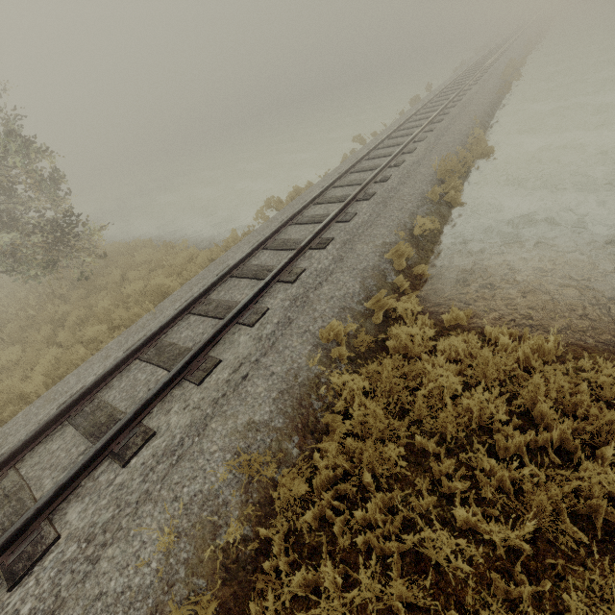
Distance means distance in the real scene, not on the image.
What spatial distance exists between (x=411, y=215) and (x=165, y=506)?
25.5 feet

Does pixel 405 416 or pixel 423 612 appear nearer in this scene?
pixel 423 612

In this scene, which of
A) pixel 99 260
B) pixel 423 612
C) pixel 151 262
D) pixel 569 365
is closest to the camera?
pixel 423 612

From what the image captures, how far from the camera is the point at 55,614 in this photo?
311cm

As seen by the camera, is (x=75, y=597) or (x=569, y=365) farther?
(x=569, y=365)

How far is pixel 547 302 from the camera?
5141 millimetres

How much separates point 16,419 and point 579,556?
8.65 m

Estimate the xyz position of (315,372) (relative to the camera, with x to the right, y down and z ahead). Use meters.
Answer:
(0.13, 1.01, 4.77)

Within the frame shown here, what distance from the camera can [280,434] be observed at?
411cm

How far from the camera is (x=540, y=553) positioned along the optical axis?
2.84 metres

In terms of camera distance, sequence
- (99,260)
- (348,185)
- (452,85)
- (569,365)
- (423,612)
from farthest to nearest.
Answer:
(452,85) > (99,260) > (348,185) > (569,365) > (423,612)

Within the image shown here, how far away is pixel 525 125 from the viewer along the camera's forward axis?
14.2 m

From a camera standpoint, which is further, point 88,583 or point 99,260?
point 99,260

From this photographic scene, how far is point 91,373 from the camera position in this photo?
6.31 metres

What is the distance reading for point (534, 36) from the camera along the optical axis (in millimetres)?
33500

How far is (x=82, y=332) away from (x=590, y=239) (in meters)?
12.8

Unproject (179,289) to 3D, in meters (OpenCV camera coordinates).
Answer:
(-3.52, -0.49, 8.45)

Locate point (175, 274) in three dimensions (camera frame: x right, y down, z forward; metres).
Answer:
(-4.21, -1.06, 9.80)

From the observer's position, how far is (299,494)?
3305mm

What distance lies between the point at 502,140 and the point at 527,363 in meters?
12.9
